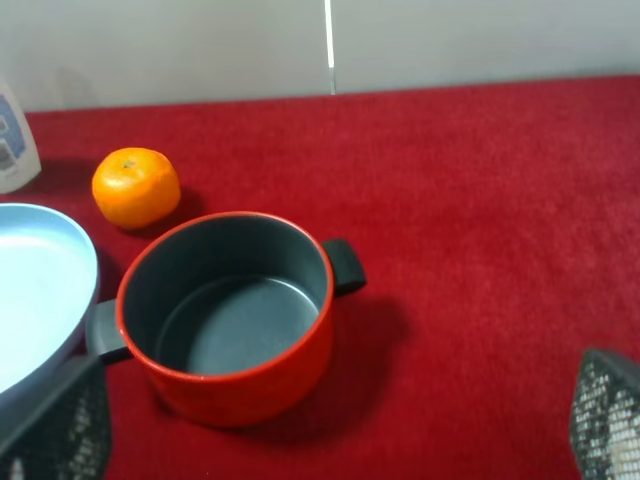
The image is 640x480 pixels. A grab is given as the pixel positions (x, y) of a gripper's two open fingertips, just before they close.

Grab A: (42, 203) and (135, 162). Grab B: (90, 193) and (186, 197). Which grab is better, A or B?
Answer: B

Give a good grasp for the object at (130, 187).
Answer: [[89, 210], [188, 178]]

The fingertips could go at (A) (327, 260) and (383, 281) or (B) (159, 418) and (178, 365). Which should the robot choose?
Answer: B

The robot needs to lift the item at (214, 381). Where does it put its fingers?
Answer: [[280, 281], [318, 234]]

